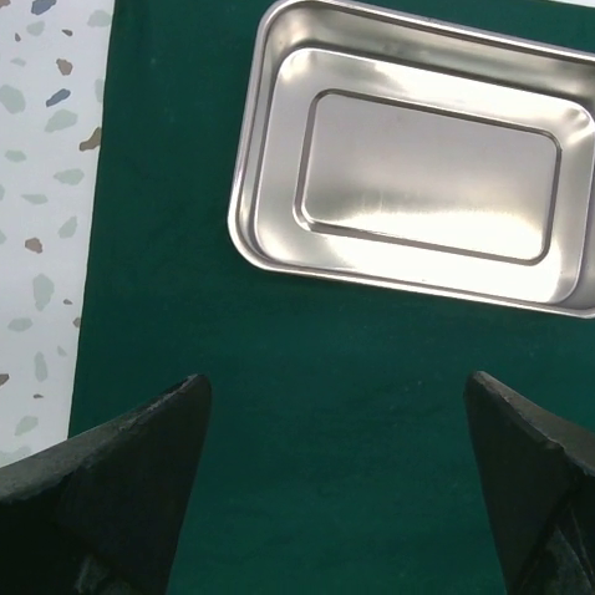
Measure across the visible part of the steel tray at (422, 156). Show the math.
Physical size ~ 16.4 cm
Edges: (422, 291), (462, 28)
Size in pixels = sqrt((462 - 422)**2 + (291 - 28)**2) = 266 px
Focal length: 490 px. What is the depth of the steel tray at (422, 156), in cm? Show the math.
Distance = focal length * physical size / size in pixels = 490 * 16.4 / 266 = 30.2 cm
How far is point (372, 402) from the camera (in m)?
0.317
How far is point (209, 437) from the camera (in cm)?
30.5
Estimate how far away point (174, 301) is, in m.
0.305
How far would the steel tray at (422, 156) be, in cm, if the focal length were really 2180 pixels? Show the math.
Distance = focal length * physical size / size in pixels = 2180 * 16.4 / 266 = 134.4 cm
